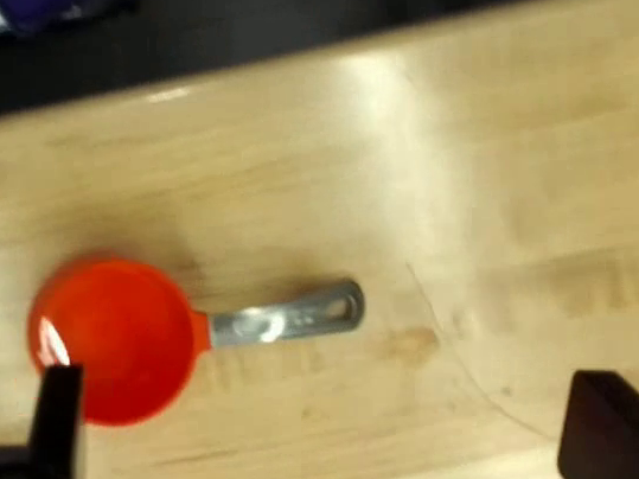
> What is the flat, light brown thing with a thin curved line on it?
It is a wooden surface, like a tabletop or countertop.
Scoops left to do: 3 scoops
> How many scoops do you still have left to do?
I have 3 scoops left to do.
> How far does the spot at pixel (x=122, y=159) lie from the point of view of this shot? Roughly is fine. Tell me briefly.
That's 35 centimeters.
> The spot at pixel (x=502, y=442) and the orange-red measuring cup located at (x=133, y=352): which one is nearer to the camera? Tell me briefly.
Looks like the orange-red measuring cup located at (x=133, y=352).
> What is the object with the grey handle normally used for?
measuring or scooping ingredients
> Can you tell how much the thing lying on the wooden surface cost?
No, I can't tell its price from the photo.
